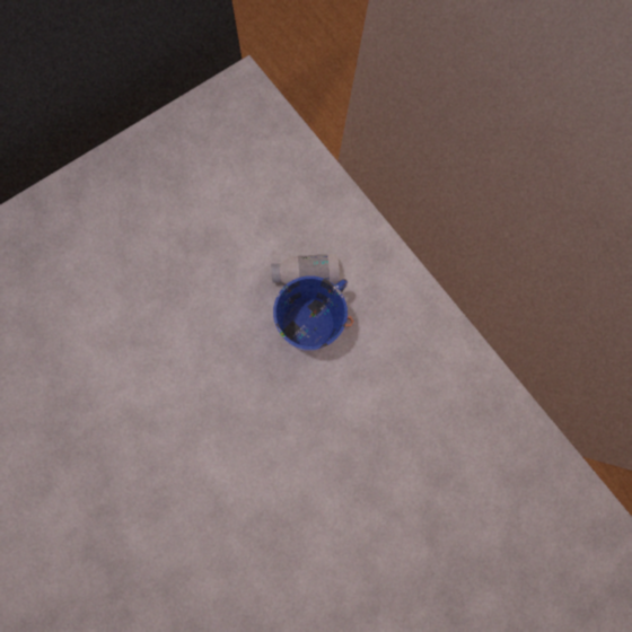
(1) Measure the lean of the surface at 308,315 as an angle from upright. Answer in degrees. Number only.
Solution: 90
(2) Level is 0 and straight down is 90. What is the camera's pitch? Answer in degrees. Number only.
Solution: 80
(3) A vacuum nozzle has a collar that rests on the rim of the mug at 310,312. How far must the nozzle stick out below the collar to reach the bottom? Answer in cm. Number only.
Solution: 9.9
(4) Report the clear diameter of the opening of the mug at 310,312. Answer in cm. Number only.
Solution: 9.2
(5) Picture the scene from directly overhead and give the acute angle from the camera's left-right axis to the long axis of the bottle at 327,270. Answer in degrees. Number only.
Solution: 5
